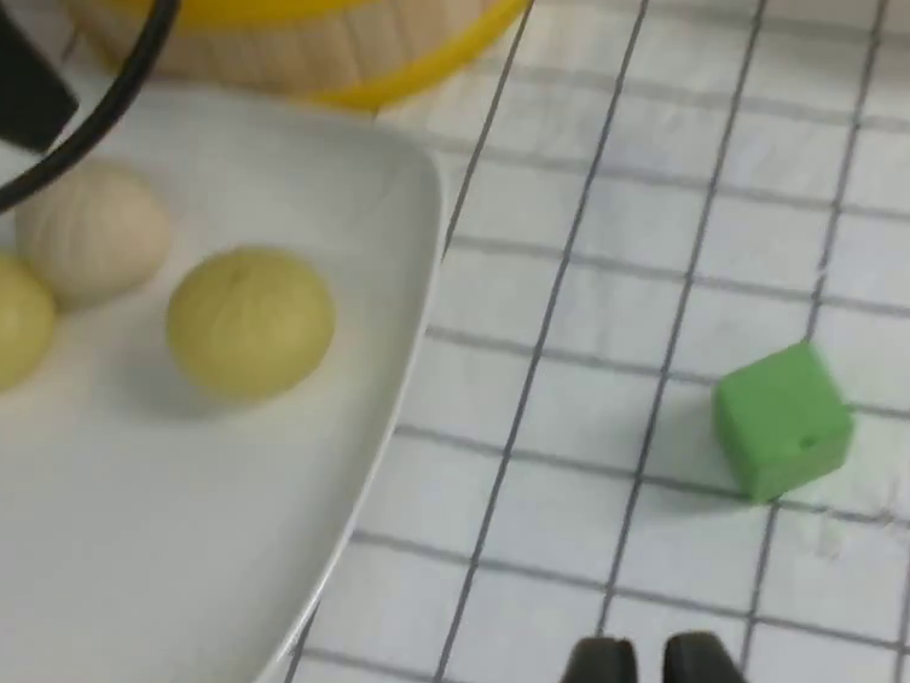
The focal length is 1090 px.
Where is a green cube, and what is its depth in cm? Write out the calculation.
Pixel: (780, 420)
Endpoints: (754, 361), (811, 481)
Size in the image = sqrt((811 - 754)^2 + (481 - 361)^2) = 133 px
Physical size: about 4.3 cm
Depth = focal length * physical size / size in the image = 1090 * 4.3 / 133 = 35.2 cm
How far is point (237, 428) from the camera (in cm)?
38.8
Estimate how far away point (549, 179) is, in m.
0.415
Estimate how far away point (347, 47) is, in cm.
40.6
